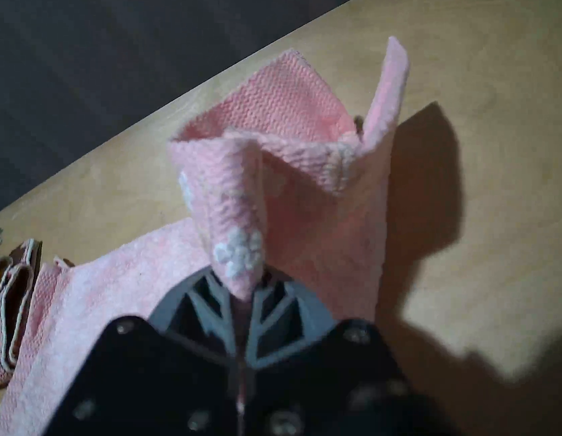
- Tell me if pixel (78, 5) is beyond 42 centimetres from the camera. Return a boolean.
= true
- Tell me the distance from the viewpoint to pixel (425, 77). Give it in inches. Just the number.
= 8.8
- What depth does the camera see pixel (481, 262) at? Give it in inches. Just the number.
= 6.0
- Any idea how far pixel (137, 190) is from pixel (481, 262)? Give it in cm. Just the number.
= 28.1
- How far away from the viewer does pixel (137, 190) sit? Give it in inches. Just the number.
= 12.0
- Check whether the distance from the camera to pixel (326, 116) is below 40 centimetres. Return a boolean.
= true
